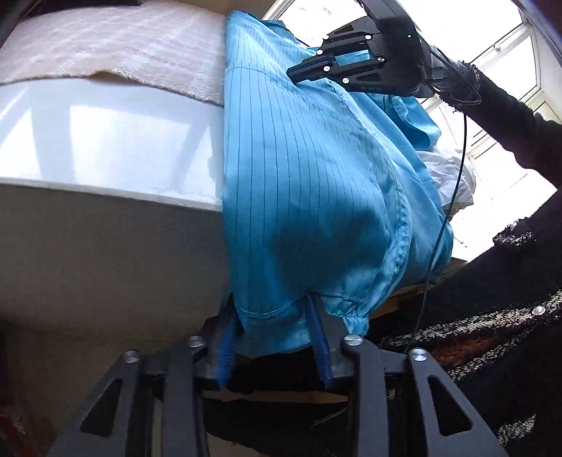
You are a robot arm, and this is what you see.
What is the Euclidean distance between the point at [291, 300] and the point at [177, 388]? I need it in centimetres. 7.1cm
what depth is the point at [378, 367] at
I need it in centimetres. 6.1cm
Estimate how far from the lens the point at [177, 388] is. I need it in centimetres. 5.1cm
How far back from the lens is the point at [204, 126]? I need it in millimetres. 104mm
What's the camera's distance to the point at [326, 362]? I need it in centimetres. 7.0cm
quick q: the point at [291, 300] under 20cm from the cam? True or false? True
